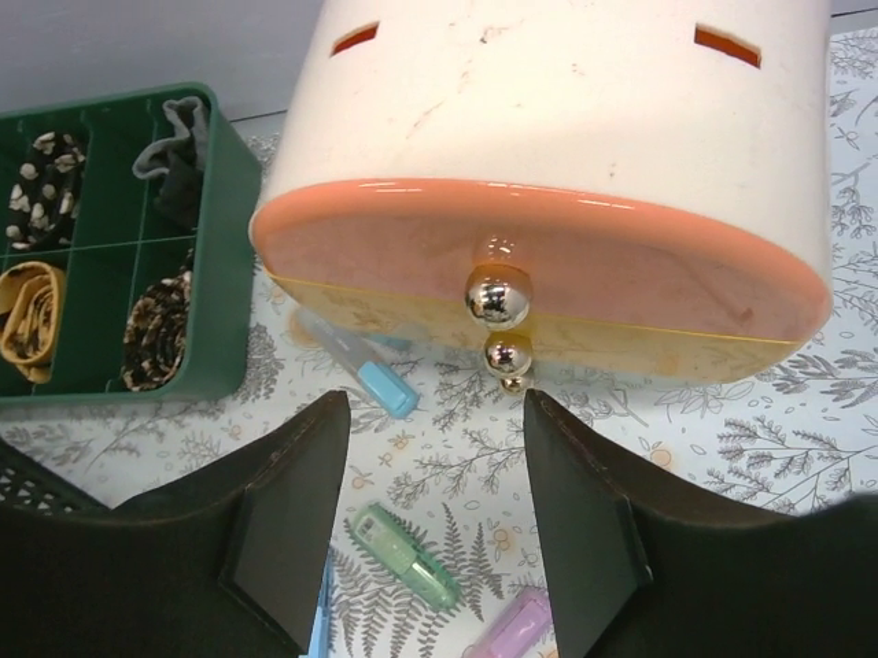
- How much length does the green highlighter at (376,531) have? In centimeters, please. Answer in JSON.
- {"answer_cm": 8.6}
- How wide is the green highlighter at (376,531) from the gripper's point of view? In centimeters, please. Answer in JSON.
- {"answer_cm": 2.5}
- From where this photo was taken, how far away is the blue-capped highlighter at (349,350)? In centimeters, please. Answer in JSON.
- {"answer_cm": 40.3}
